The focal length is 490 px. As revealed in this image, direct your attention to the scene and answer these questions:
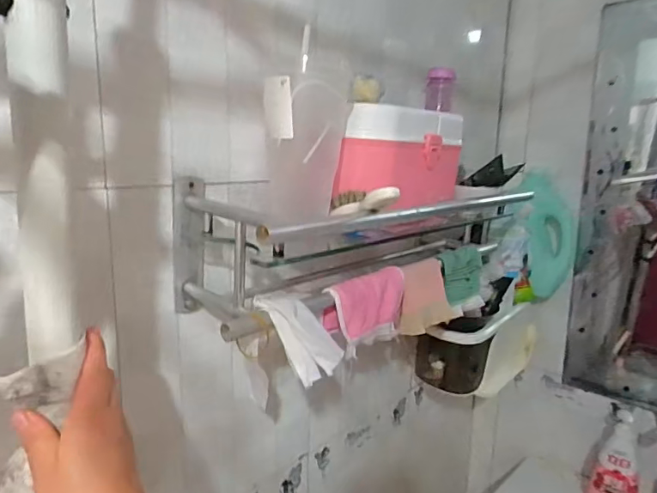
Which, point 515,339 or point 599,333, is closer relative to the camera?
point 515,339

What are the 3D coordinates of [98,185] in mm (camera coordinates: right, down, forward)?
(-230, -61, 488)

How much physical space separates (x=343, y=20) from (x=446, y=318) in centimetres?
46.0

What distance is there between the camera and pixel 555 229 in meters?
1.037

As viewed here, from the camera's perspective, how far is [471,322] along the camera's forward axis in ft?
2.825

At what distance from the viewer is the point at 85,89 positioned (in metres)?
0.465

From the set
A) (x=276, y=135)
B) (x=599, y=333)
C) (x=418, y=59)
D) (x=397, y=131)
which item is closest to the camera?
(x=276, y=135)

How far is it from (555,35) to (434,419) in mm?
861

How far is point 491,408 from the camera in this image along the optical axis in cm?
118.6

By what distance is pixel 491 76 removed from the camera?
42.73 inches

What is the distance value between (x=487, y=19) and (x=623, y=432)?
895 millimetres

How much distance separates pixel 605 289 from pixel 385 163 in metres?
1.611

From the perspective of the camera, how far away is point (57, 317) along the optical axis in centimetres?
33.2

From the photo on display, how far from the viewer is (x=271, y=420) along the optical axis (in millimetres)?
716

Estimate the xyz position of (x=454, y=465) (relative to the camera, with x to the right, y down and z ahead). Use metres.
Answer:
(0.325, 0.562, 1.253)

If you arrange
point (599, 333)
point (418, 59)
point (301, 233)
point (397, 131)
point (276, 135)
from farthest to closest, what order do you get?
point (599, 333)
point (418, 59)
point (397, 131)
point (276, 135)
point (301, 233)

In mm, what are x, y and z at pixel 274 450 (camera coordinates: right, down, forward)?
(-81, 304, 727)

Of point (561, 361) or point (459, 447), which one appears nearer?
point (561, 361)

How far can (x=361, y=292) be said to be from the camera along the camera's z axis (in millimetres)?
600

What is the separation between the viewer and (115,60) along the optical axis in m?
0.482

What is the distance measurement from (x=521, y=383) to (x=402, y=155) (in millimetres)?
785

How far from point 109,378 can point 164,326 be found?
20.6 cm

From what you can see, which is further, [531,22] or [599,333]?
[599,333]
